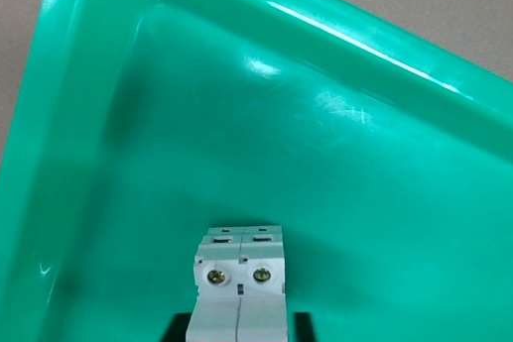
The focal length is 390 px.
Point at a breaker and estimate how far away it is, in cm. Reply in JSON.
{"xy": [237, 340], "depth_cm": 13.4}
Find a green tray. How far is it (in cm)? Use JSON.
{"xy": [201, 91], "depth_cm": 17.3}
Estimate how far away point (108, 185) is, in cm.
18.7
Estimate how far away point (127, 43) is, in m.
0.168
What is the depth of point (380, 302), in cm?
20.1
